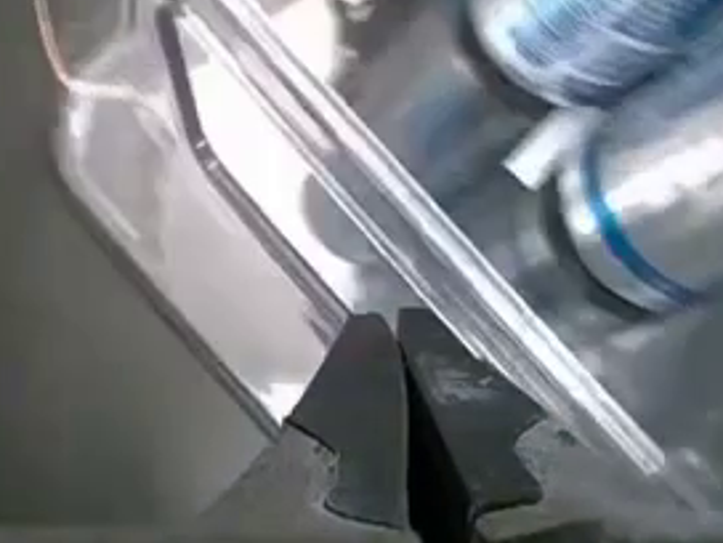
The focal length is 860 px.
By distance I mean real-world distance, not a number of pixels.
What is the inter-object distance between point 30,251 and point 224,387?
1.96 inches

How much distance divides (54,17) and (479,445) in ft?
0.53

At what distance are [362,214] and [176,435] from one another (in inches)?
2.72

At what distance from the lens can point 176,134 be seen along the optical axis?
199 mm

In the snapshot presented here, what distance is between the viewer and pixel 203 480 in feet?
0.59

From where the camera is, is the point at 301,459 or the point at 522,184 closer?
the point at 301,459

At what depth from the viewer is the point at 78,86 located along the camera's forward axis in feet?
0.63

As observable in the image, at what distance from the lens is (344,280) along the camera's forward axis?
206 mm

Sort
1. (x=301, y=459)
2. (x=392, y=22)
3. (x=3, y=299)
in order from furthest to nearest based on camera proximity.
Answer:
1. (x=392, y=22)
2. (x=3, y=299)
3. (x=301, y=459)

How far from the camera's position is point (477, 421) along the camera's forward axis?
0.256 ft

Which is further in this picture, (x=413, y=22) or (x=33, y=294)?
(x=413, y=22)

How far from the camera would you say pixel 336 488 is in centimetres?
6.6

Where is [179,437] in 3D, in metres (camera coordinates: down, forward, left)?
(0.034, 0.178, 0.038)

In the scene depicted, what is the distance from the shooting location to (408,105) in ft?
0.74

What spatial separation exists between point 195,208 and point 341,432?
13.0 cm

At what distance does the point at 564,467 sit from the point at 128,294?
0.13m

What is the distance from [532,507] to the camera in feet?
0.21

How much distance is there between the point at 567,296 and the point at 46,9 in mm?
147

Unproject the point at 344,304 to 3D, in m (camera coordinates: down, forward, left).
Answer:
(0.007, 0.204, 0.005)

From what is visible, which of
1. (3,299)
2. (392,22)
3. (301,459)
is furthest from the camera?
(392,22)

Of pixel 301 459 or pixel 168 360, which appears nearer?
pixel 301 459

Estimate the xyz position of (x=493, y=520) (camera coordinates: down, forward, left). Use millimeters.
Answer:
(18, 64, -9)

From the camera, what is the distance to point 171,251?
19.0cm
